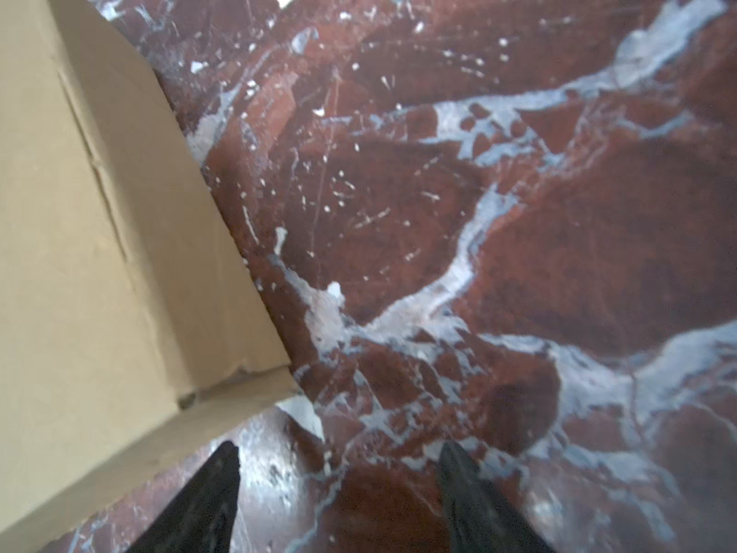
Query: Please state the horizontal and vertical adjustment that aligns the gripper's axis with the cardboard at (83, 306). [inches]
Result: Left by 2.5in; up by 1.8in
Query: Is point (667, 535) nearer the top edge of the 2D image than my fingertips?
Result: No
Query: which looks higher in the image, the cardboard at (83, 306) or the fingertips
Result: The cardboard at (83, 306)
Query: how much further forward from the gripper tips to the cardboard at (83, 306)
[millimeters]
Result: Roughly 8mm
